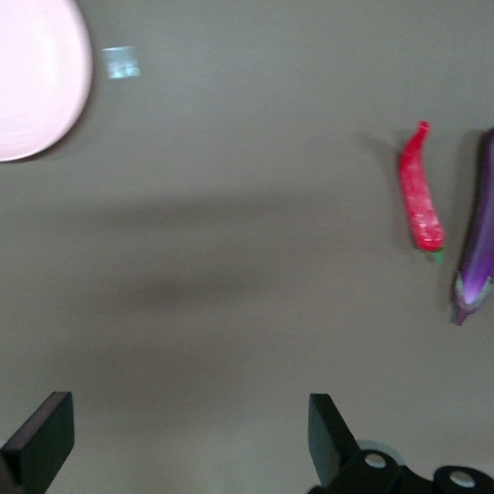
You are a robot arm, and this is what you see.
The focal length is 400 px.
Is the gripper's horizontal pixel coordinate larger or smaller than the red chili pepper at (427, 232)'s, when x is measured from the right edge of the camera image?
larger
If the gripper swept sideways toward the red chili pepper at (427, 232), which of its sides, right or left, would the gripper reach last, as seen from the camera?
right
